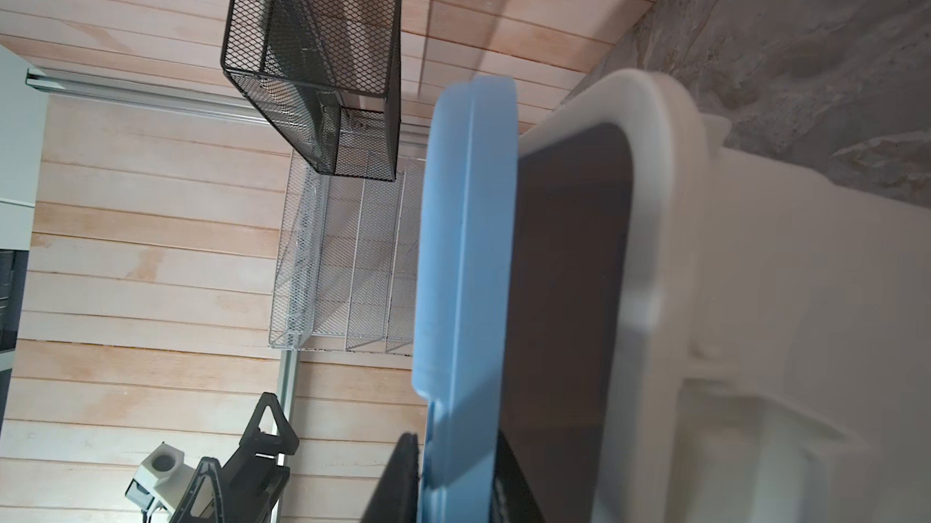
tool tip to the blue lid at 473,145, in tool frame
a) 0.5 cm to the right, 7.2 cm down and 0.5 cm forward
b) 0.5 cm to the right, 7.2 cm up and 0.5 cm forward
b
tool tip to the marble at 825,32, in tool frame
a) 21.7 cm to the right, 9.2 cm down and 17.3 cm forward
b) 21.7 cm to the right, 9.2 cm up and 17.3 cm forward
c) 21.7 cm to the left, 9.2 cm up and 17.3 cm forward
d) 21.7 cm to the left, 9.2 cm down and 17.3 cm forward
b
